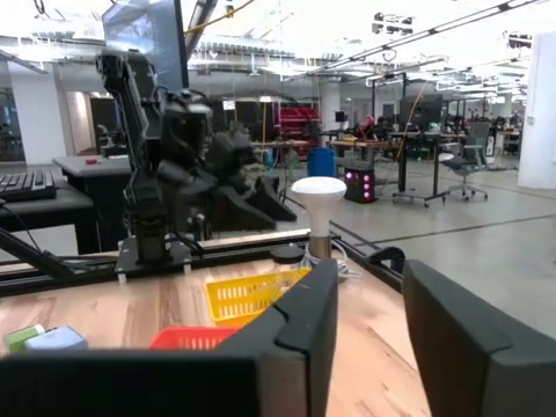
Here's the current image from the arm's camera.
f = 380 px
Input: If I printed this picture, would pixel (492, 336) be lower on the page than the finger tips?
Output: yes
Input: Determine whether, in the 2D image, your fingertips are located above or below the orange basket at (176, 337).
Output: above
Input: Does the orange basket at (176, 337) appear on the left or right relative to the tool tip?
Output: left
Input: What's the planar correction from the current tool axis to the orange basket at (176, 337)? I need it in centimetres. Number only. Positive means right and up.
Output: -18.0, -21.0
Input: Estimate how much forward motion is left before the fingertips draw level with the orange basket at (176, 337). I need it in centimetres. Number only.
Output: 23.1
